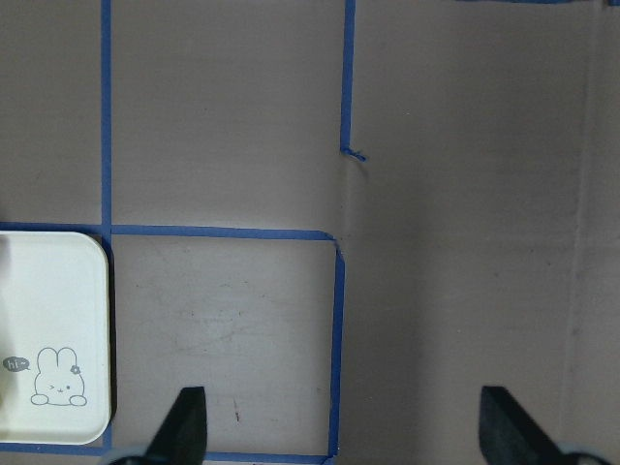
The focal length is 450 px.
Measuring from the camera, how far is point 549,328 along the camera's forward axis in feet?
1.524

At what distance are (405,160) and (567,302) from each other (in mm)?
223

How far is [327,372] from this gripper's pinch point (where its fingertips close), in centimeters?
32.3

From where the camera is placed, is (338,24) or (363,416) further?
(363,416)

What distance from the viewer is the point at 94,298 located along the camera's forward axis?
0.465m

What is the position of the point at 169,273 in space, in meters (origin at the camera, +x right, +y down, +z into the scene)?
(-0.148, 0.041, 0.465)

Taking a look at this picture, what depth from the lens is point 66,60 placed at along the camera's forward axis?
1.470 ft

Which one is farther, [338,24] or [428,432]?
[428,432]

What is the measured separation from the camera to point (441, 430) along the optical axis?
18.68 inches

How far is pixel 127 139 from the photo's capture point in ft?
1.489

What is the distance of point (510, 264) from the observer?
460mm

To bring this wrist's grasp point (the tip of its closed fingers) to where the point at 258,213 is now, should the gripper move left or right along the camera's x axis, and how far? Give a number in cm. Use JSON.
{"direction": "left", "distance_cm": 6.8}

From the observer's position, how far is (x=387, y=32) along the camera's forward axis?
443 millimetres

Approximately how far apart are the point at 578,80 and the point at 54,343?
23.55 inches

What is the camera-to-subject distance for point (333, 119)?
17.72 inches

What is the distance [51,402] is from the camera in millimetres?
475

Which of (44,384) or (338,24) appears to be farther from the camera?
(44,384)

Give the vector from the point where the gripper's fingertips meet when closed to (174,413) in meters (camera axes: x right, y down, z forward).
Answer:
(-0.051, -0.007, -0.034)

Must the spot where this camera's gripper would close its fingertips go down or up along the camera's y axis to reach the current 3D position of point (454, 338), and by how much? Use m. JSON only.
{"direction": "down", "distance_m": 0.051}

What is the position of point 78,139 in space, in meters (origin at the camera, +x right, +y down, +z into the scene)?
(-0.236, -0.096, 0.454)

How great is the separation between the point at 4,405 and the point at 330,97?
1.549 ft

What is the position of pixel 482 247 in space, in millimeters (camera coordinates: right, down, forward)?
(174, 13, 458)

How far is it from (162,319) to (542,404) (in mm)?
409

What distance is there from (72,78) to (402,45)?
0.331 meters

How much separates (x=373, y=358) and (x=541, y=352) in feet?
0.571
